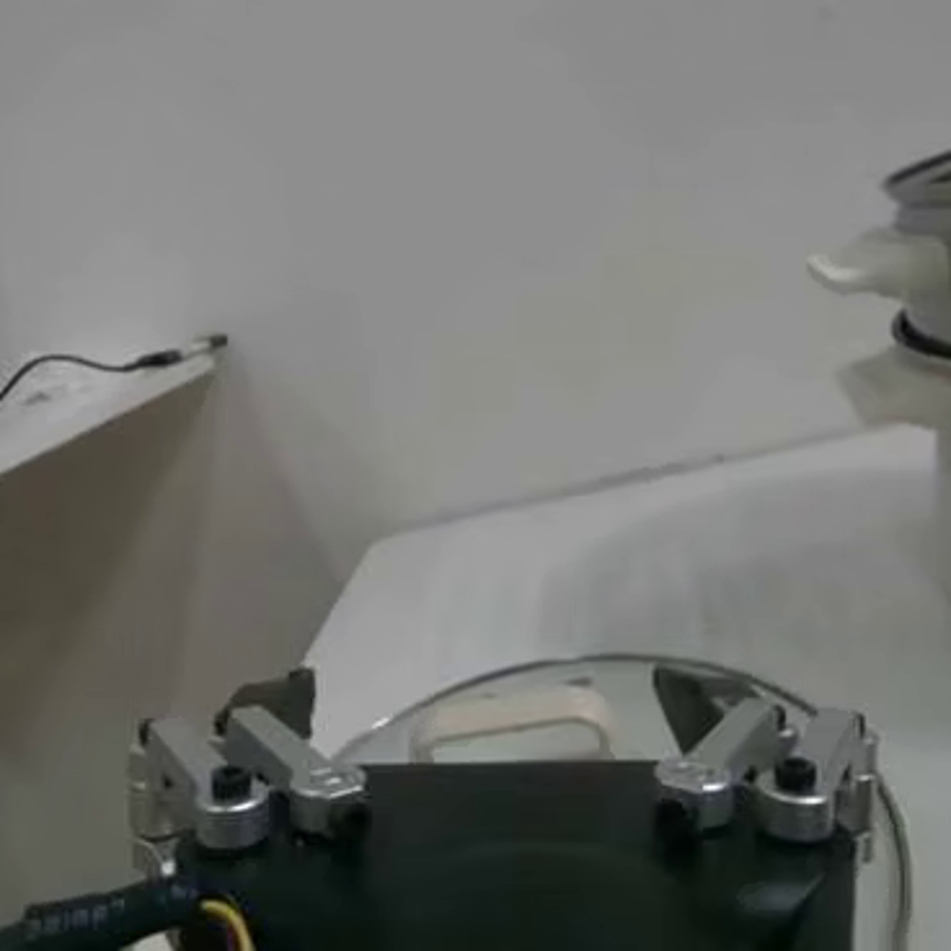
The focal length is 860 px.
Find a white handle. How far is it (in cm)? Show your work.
Location: (890, 262)
Edge pixels: (821, 254), (949, 270)
Size in the image = sqrt((949 - 821)^2 + (270 - 254)^2) = 129 px
True size: about 5.8 cm
Distance = focal length * true size / size in the image = 860 * 5.8 / 129 = 38.7 cm
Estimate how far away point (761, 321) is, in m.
0.708
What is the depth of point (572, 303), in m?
0.724
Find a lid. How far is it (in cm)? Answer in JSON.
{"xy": [580, 699], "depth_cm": 33.6}
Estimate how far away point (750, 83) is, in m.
0.651
